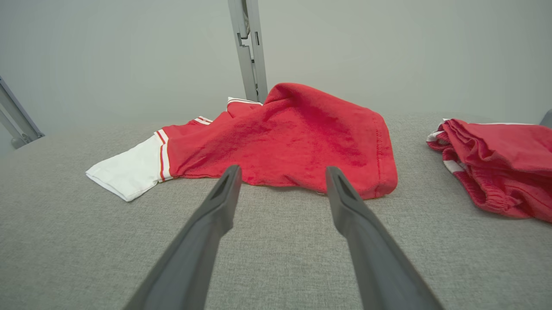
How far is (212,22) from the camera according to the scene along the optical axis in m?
0.61

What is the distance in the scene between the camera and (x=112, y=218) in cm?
23.6

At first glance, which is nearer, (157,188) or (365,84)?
(157,188)

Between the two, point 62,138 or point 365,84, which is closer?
point 62,138

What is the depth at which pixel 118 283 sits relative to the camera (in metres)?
0.18

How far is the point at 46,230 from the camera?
0.23m

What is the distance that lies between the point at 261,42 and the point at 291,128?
18.68 inches

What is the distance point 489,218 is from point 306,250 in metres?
0.18

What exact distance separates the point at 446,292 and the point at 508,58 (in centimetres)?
80.3

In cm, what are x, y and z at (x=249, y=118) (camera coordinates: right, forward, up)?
(-3.2, 26.9, 4.4)

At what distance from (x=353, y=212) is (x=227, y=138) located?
0.714ft

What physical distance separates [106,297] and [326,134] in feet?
0.87

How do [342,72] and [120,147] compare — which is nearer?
[120,147]

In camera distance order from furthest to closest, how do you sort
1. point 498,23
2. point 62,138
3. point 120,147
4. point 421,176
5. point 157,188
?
point 498,23 > point 62,138 > point 120,147 > point 157,188 > point 421,176

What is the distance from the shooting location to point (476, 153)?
203 mm

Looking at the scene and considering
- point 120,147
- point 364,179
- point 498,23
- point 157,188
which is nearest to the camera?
point 364,179

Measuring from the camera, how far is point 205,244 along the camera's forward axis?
6.9 cm

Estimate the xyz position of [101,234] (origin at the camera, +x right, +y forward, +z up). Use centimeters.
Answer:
(-18.6, 22.1, -8.8)

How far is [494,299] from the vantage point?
14.2 cm

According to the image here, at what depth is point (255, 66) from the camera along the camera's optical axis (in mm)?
670

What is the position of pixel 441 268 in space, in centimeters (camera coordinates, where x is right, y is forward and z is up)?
(13.3, 16.4, -9.2)

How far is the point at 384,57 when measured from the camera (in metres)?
0.62

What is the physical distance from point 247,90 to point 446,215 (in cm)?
63.7
